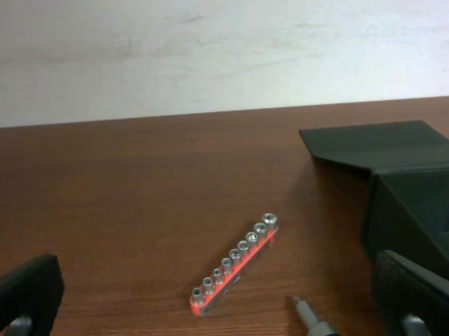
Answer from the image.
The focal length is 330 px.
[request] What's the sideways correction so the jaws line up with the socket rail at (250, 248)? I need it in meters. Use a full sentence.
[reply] In the left-right direction, the socket rail at (250, 248) is displaced from the claw by 0.031 metres to the right.
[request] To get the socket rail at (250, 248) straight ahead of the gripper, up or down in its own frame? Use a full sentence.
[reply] In the gripper frame, pointing straight at the socket rail at (250, 248) requires the gripper to move down.
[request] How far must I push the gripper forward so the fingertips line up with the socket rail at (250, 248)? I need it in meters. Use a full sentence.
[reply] Ignoring sideways offset, the socket rail at (250, 248) is ahead of the fingertips along the approach axis by 0.168 metres.
